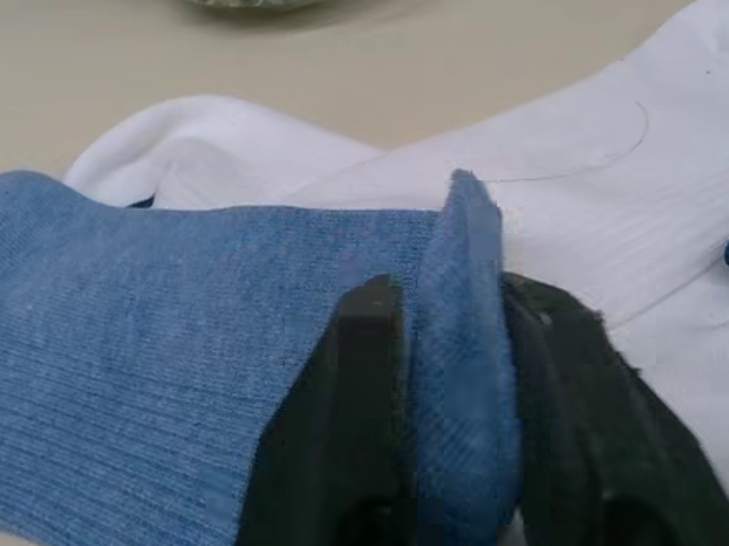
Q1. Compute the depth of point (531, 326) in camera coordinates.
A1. 7.5 cm

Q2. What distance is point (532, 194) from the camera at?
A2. 16.1 cm

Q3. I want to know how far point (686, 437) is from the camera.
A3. 6.4 cm

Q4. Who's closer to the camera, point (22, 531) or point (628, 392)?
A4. point (628, 392)

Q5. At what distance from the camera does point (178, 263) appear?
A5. 14.7 cm

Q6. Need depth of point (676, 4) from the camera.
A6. 23.7 cm

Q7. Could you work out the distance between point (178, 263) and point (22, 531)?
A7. 5.8 cm

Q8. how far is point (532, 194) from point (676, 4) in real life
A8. 13.6 cm

